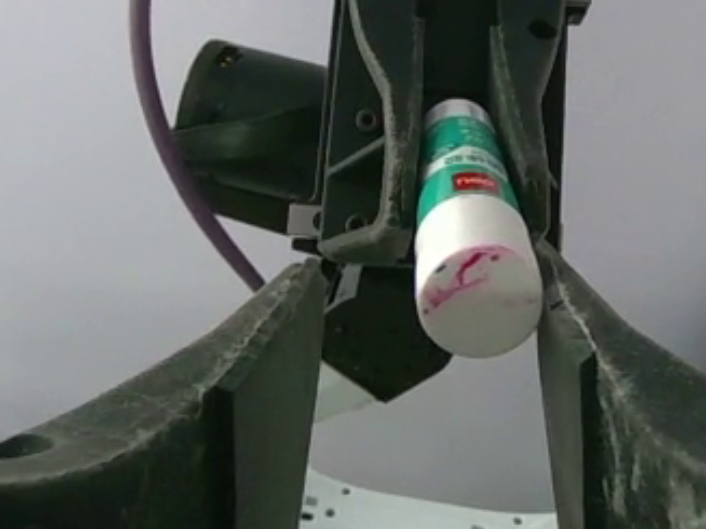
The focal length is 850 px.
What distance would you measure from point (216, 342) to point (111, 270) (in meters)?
0.718

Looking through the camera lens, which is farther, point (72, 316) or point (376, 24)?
point (72, 316)

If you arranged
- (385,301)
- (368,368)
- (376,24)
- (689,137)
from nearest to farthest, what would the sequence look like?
(376,24)
(385,301)
(368,368)
(689,137)

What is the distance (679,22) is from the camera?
696 mm

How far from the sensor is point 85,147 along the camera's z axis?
2.517ft

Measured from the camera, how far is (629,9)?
2.286 feet

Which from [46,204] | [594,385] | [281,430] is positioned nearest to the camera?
[594,385]

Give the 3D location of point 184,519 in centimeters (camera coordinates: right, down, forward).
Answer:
(-1.4, 2.1, 7.5)

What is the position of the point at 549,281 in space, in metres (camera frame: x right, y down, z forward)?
(0.030, 0.003, 0.129)

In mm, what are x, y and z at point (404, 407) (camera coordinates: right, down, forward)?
(51, 134, 825)

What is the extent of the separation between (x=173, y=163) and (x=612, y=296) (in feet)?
1.769

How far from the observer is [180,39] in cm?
73.2

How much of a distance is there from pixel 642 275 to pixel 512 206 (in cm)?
66.9

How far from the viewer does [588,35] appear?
706mm

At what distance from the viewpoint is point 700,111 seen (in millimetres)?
716

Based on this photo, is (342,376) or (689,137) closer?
(342,376)

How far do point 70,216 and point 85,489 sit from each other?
76.6 centimetres

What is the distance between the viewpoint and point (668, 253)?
75.8 centimetres

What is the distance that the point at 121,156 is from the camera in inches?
30.16

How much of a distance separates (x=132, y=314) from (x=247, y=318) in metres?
0.715

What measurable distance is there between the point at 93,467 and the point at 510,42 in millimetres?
171

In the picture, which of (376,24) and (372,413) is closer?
(376,24)

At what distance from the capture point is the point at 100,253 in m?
0.795
